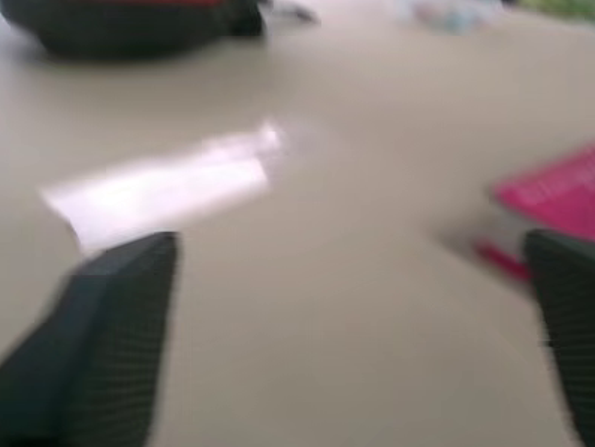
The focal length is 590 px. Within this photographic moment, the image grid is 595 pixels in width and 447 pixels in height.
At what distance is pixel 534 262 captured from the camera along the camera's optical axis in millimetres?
104

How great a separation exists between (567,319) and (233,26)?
1.624 ft

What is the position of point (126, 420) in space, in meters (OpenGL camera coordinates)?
(-0.022, -0.025, -0.076)

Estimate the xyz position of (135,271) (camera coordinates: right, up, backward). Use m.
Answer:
(-0.023, -0.007, -0.082)

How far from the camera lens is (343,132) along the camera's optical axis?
1.223 feet

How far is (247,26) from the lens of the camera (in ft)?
1.750

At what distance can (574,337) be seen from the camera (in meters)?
0.087

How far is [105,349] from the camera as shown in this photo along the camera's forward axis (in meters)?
0.070

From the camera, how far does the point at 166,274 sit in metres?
0.099

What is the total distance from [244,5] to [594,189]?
1.095 ft

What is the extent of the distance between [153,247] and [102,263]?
12 millimetres

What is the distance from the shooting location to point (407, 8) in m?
0.646

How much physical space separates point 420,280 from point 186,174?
5.30 inches

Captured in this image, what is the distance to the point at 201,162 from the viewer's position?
12.64 inches

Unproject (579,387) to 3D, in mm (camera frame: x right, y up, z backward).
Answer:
(40, -24, -85)

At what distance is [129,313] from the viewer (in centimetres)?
7.8

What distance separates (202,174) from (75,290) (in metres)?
0.238

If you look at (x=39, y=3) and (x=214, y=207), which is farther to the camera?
(x=39, y=3)
